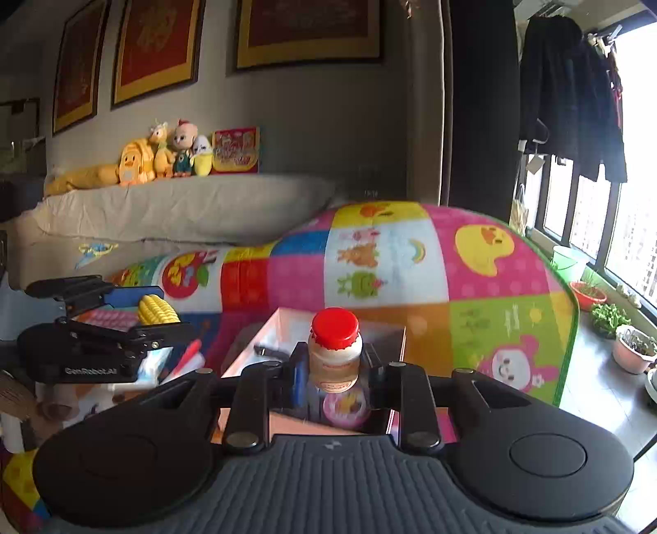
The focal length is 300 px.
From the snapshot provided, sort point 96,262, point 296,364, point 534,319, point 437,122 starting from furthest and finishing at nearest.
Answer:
1. point 96,262
2. point 437,122
3. point 534,319
4. point 296,364

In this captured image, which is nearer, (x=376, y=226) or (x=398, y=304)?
(x=398, y=304)

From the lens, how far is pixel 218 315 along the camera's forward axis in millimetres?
542

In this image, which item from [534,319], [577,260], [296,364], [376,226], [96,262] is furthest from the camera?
[577,260]

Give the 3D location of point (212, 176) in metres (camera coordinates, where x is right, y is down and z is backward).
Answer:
(-0.521, -0.437, -1.202)

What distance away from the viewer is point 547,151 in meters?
1.078

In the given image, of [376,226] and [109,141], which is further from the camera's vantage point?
[109,141]

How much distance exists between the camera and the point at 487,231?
0.508 metres

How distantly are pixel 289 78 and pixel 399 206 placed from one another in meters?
0.913

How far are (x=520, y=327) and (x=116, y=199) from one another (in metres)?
1.744

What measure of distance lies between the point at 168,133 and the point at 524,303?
1.658 metres

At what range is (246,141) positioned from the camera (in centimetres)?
124.7

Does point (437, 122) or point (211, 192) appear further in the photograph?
point (211, 192)

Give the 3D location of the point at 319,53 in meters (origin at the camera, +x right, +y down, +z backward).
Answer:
(-0.055, -0.951, -1.049)

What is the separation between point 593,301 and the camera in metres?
1.502

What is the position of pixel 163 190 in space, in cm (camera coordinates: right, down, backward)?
(-78.2, -40.0, -122.0)

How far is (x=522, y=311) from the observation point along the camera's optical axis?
0.433 meters

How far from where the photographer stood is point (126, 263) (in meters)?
1.052

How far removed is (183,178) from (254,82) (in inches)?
21.56

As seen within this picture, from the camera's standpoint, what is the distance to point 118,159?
4.518ft

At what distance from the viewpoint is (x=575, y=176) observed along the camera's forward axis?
2121mm

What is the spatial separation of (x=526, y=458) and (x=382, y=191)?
108.1 cm

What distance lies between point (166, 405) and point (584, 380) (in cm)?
166.8
